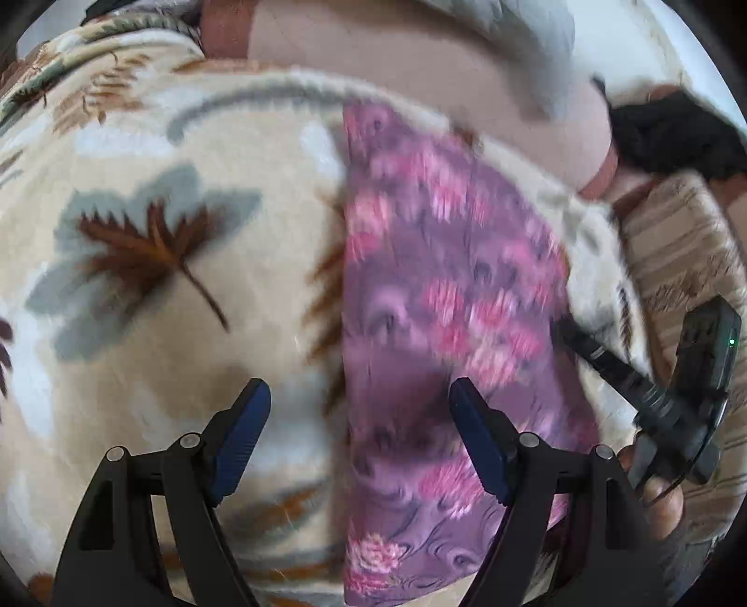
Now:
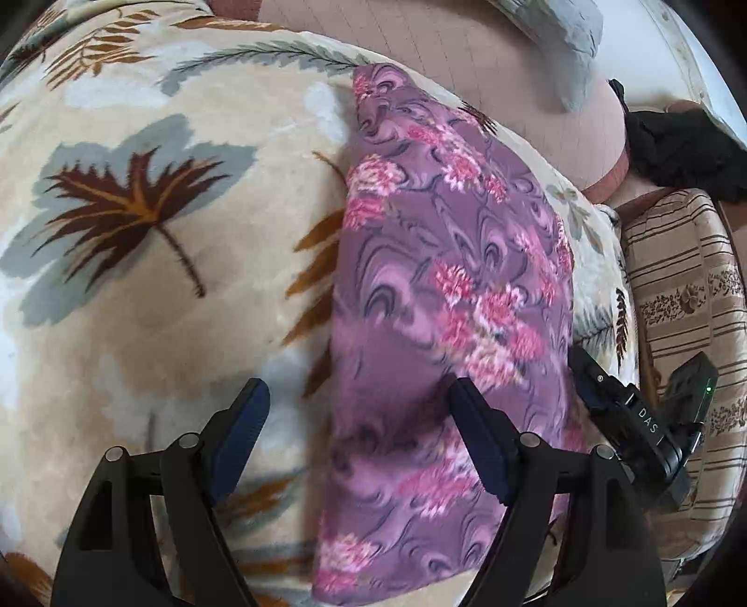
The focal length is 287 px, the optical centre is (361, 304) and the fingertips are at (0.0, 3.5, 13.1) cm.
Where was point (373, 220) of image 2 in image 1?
[370, 254]
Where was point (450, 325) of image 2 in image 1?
[445, 339]
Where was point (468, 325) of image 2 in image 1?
[464, 336]
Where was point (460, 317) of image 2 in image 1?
[454, 331]
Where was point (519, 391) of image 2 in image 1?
[521, 389]
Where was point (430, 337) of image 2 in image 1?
[428, 351]
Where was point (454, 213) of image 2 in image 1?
[443, 239]
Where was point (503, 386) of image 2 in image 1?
[504, 385]
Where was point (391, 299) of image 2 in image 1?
[391, 322]
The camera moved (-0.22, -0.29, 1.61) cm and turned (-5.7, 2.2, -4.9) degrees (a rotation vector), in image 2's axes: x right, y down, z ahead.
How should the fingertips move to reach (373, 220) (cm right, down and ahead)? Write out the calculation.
Same point in image 1: (370, 254)
Lens distortion: small
Without the rotation = (370, 254) rotated by (5.7, -2.2, 4.9) degrees = (365, 225)
Disparity in x = 365 - 373 = -8 px, too small to triangulate
Estimated depth ~ 12.0 cm
Right of the camera = (x - centre x) * depth / focal length = (373 - 361) * 12.0 / 287 = 0.5 cm
Down from the camera = (y - centre y) * depth / focal length = (220 - 304) * 12.0 / 287 = -3.5 cm
Offset = (right, down, depth) - fingertips = (0.5, -3.5, 12.0) - (0.0, 3.5, 13.1) = (0.5, -7.0, -1.1) cm
Between the fingers? no
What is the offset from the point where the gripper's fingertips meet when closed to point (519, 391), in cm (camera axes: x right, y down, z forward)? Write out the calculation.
Same point in image 1: (521, 389)
Lens distortion: large, but it has little effect on this depth
Without the rotation = (521, 389) rotated by (5.7, -2.2, 4.9) degrees = (497, 370)
Disparity in x = 497 - 519 = -22 px
Pixels from centre = 497 - 361 = 136 px
Depth = (focal length * move right - pixels from centre * move ahead) / disparity = (287 * (-0.22) - 136 * 1.61) / (-22) = (-63.14 - 218.96) / (-22) = -282.1 / (-22) = 12.8 cm
Right of the camera ~ 8.2 cm
Down from the camera ~ 4.5 cm
Offset = (right, down, depth) - fingertips = (8.2, 4.5, 12.8) - (0.0, 3.5, 13.1) = (8.2, 1.0, -0.3) cm
Between the fingers? no
